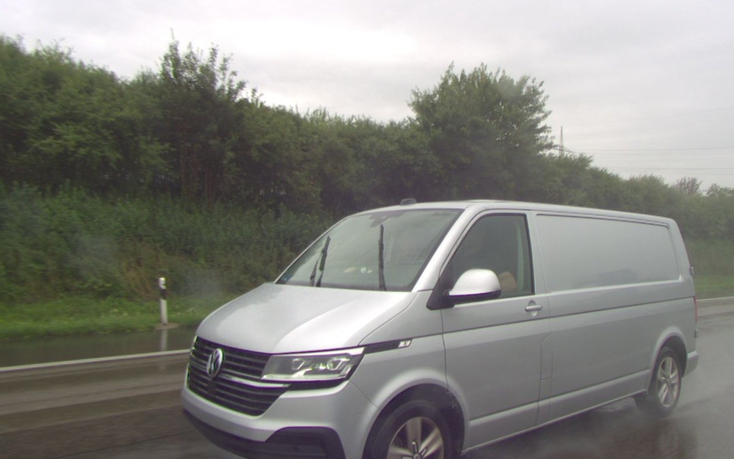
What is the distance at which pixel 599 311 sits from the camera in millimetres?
4559

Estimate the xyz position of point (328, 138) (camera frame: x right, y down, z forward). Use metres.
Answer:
(-1.46, -3.42, 23.11)

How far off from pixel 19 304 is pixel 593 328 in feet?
44.7

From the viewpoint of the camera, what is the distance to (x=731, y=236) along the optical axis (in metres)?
48.7

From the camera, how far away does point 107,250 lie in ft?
53.3

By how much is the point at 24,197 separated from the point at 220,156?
701 cm

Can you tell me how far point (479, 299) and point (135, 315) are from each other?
36.6ft

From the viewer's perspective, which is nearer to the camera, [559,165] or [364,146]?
[364,146]

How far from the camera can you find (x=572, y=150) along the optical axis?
3650cm

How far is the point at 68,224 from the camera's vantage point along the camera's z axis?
16092 mm

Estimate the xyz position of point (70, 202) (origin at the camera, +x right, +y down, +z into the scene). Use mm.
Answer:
(-8339, -729, 16715)

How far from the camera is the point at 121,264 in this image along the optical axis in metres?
16.1

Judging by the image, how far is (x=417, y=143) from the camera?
26.2m

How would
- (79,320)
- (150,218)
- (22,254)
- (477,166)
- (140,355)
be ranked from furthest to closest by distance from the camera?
1. (477,166)
2. (150,218)
3. (22,254)
4. (79,320)
5. (140,355)

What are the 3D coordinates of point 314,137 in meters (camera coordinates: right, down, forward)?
(-2.03, -3.47, 23.31)

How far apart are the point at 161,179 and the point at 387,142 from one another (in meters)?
9.62

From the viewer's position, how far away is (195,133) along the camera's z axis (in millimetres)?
20831

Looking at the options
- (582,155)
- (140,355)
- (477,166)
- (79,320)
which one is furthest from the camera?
(582,155)

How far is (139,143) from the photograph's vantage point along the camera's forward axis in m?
18.9

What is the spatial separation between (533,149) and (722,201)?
29.2m

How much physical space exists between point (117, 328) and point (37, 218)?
202 inches

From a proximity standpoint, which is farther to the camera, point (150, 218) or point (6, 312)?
point (150, 218)

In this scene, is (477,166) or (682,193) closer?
(477,166)
